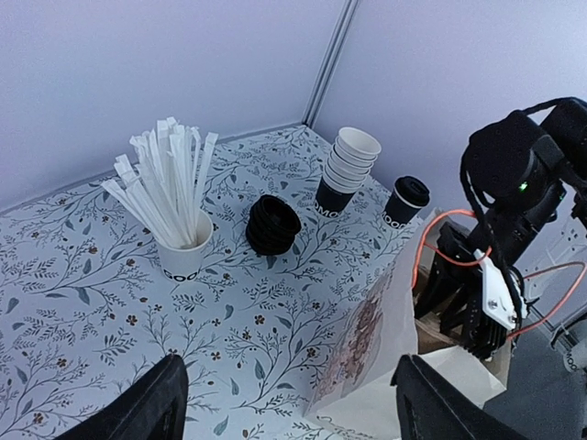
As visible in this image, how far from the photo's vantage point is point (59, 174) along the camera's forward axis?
1.683ft

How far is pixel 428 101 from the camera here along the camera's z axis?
72.2cm

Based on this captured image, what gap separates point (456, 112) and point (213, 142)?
0.62 meters

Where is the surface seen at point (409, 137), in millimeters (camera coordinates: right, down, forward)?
(326, -215, 799)

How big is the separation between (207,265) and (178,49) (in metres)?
0.42

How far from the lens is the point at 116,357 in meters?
0.36

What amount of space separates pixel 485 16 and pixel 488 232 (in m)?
0.62

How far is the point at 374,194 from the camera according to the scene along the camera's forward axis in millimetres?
804

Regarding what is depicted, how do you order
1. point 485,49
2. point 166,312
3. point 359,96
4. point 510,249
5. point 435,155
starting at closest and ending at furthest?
point 510,249
point 166,312
point 485,49
point 435,155
point 359,96

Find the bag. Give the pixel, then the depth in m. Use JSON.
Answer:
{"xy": [385, 339], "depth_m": 0.253}

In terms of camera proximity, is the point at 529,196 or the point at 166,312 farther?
the point at 166,312

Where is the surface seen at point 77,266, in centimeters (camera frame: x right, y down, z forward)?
(-35.1, 8.4, 42.8)

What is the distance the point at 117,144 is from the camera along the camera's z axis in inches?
22.92

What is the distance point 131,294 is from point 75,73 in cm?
38.9

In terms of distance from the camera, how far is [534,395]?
1.544 ft

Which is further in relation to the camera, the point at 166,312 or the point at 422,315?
the point at 166,312

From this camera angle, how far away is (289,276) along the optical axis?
0.55 m

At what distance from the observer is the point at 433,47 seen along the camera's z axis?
0.65 meters
